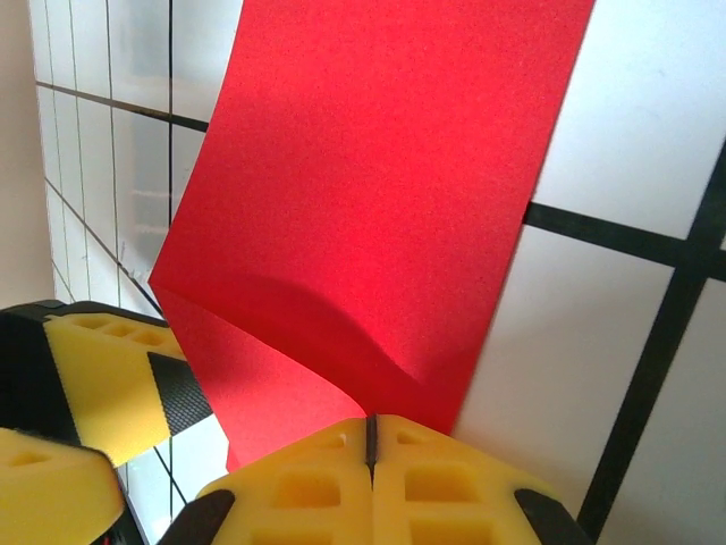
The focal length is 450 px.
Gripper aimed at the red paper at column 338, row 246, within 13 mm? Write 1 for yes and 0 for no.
0
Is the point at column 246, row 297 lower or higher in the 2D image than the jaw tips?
Higher.
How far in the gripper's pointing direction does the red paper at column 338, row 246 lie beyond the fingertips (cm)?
3.8 cm.
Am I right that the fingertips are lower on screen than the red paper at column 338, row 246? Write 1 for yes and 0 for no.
1.
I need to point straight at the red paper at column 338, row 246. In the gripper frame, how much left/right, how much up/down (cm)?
0.8 cm left, then 2.8 cm up.
